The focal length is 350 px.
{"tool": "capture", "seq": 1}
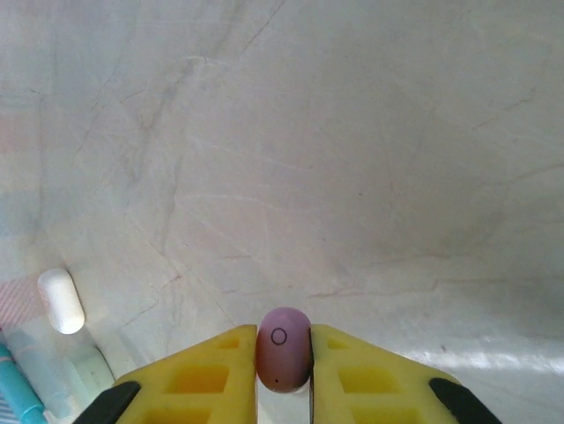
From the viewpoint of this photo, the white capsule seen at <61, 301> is 30 cm away.
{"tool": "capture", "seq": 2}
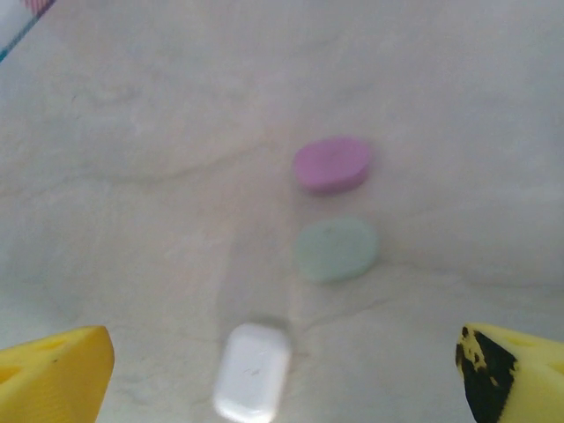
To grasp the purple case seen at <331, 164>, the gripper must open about 6 cm.
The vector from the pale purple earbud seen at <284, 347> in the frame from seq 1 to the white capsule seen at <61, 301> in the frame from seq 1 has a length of 29 cm.
